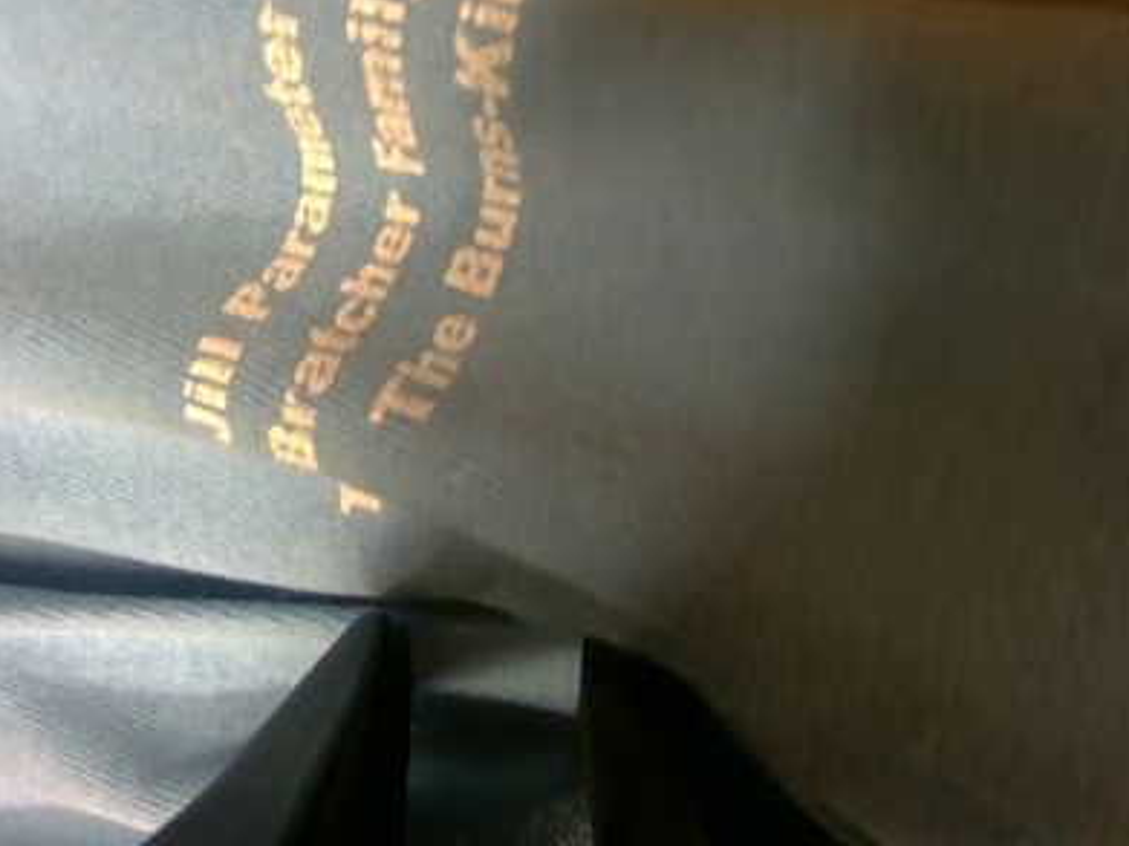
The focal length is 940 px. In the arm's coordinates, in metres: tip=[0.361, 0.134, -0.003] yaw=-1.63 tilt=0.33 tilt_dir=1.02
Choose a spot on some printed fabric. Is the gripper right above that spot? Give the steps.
Printed fabric: at (879, 298)
Going straight down, the gripper lands at: (491, 666)
Error right in the picture ≈ 0.033 m
Error up in the picture ≈ 0.041 m
Picture right, in the arm's axes = (cos(yaw), sin(yaw)) = (cos(-1.63), sin(-1.63)) = (-0.059, -0.998)
Picture up, in the arm's axes = (-sin(yaw), cos(yaw)) = (0.998, -0.059)
Move = error right * picture right + error up * picture up = 0.033 * (-0.059, -0.998) + 0.041 * (0.998, -0.059) = (0.039, -0.035) m
Goal = tip + move = (0.361, 0.134) + (0.039, -0.035) = (0.400, 0.099) m
Distance to move = sqrt(0.039^2 + (-0.035)^2) = 0.052 m
Lined up (within 0.02 m)? 0.052 >= 0.02, so no
